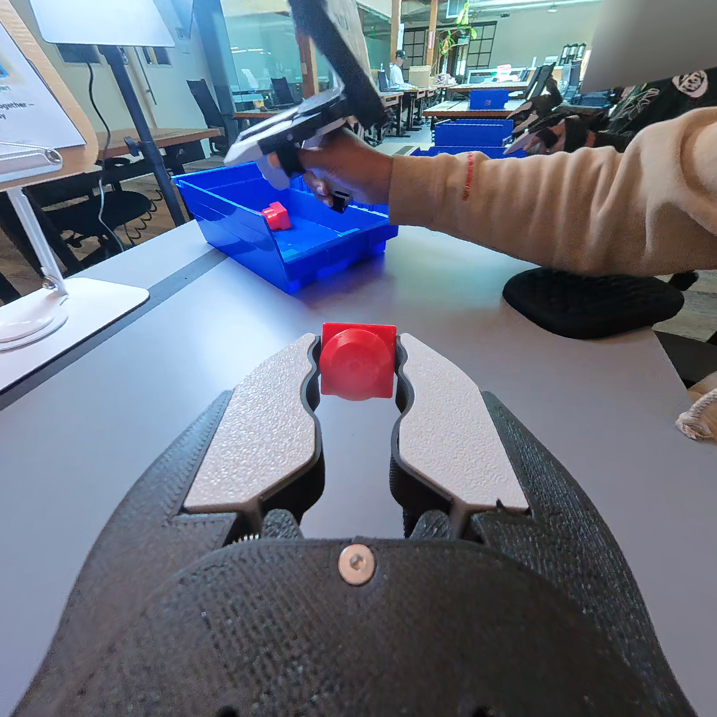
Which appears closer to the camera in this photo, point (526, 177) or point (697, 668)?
point (697, 668)

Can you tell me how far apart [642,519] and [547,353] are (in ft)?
0.50

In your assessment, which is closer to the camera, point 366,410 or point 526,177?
point 366,410

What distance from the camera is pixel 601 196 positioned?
0.985 feet

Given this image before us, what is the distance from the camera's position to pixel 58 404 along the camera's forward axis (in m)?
0.27

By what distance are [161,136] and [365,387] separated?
2.27m

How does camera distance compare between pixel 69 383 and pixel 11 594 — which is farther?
pixel 69 383

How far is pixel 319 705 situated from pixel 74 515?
0.817 feet

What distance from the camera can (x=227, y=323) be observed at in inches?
13.87

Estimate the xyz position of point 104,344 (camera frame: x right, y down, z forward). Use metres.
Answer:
(-0.277, -0.015, 0.328)

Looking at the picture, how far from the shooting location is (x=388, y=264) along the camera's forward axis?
1.486 feet

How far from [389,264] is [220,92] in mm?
6552

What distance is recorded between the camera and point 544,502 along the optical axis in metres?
0.06

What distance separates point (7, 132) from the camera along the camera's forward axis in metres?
0.28

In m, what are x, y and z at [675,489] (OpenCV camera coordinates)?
(0.208, 0.086, 0.198)

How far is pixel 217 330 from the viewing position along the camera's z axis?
342 millimetres

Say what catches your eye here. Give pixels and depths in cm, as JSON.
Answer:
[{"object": "red block", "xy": [357, 363], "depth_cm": 11.3}, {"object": "beige sleeve", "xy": [543, 210], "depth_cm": 31.9}]

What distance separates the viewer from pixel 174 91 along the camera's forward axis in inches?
174.81
